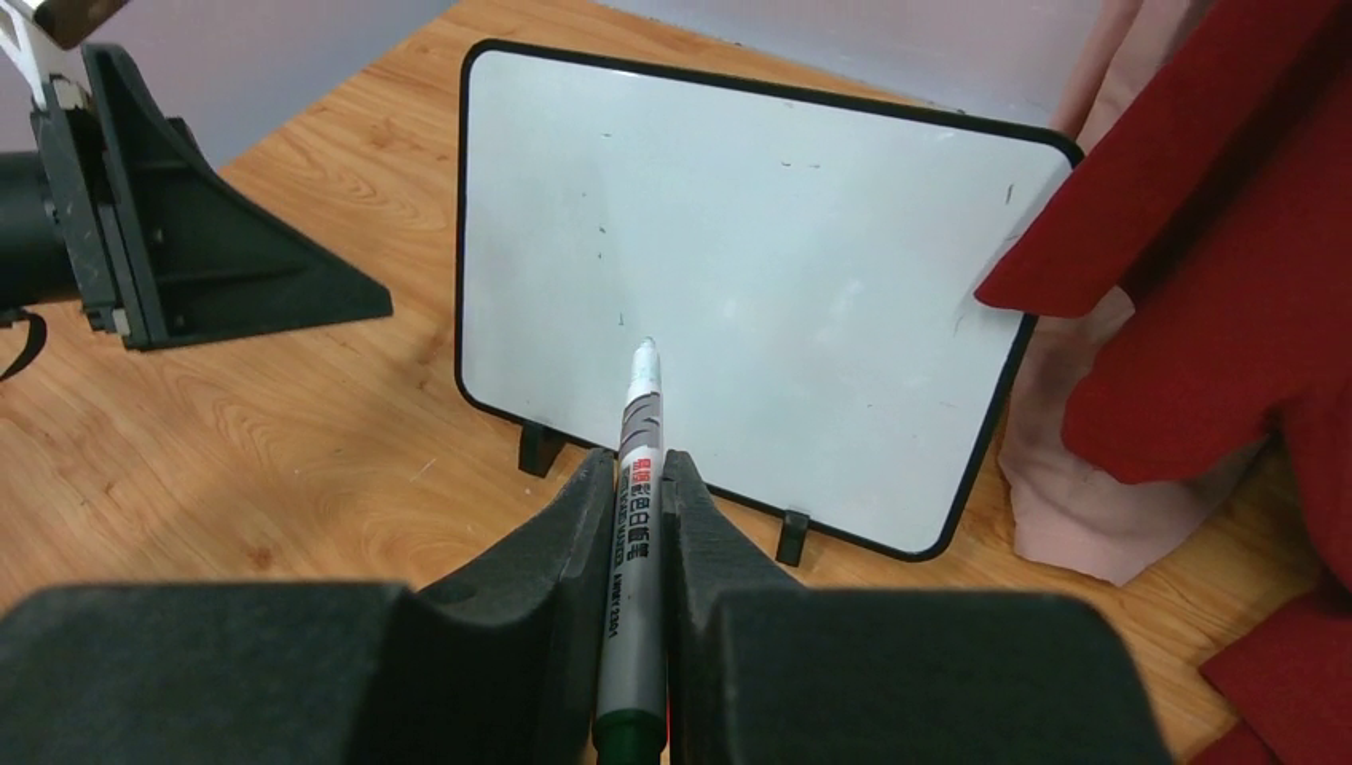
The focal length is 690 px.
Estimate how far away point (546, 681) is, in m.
0.060
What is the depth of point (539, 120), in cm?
34.6
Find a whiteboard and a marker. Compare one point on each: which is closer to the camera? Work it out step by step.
Whiteboard: pixel (758, 222), depth ≈ 32.0 cm
Marker: pixel (627, 732), depth ≈ 8.3 cm
Depths: 8.3 < 32.0
Closer: marker
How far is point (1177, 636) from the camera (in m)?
0.344
